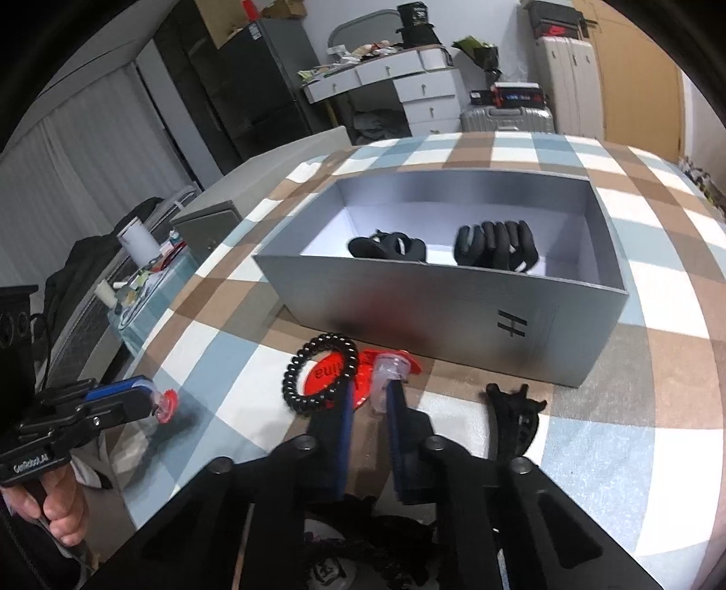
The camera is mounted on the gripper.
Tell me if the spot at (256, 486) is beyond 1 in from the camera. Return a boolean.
True
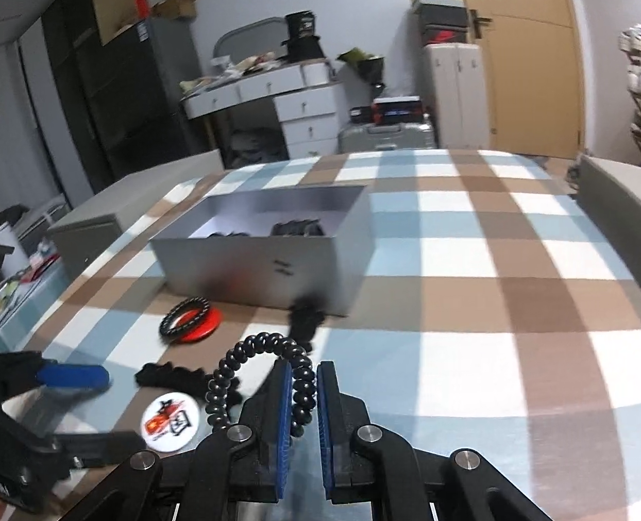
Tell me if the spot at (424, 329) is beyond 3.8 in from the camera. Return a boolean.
True
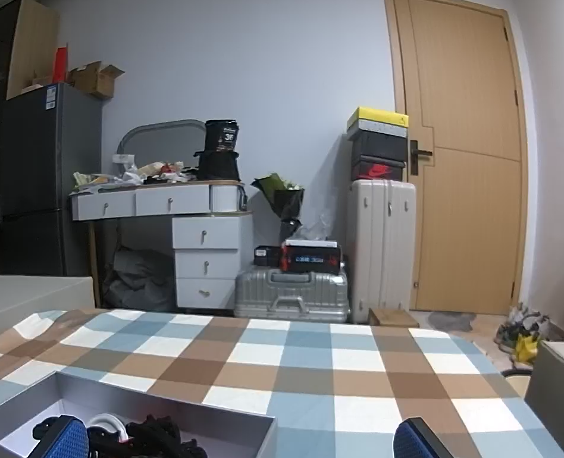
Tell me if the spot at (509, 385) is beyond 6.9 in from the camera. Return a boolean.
True
